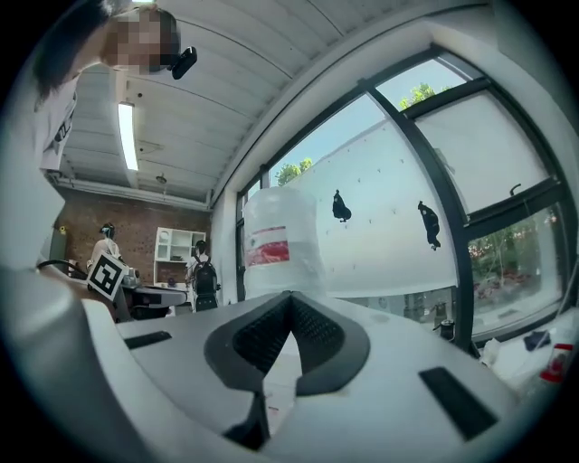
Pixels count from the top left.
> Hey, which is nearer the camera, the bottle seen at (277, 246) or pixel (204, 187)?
The bottle seen at (277, 246)
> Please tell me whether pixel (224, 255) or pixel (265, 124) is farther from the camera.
Pixel (224, 255)
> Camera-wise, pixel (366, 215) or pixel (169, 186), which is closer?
Pixel (366, 215)
